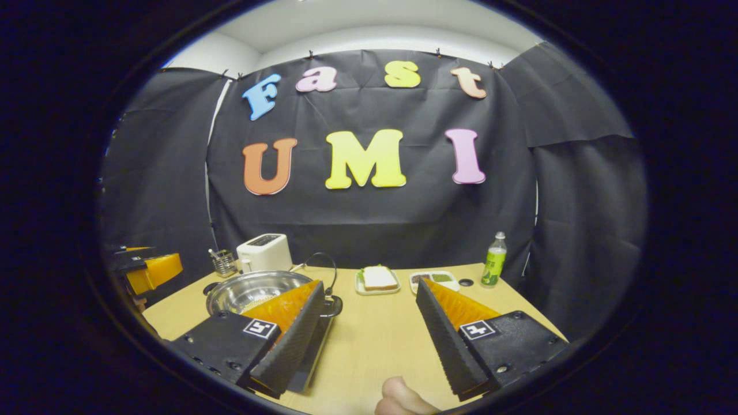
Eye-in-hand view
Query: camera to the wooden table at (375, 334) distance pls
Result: 35.0 centimeters
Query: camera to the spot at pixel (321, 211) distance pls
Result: 81.9 centimeters
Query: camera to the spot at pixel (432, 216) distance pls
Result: 80.5 centimeters
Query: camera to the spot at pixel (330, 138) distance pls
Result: 79.4 centimeters
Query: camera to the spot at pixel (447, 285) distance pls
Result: 53.6 centimeters
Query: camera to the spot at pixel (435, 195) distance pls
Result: 79.5 centimeters
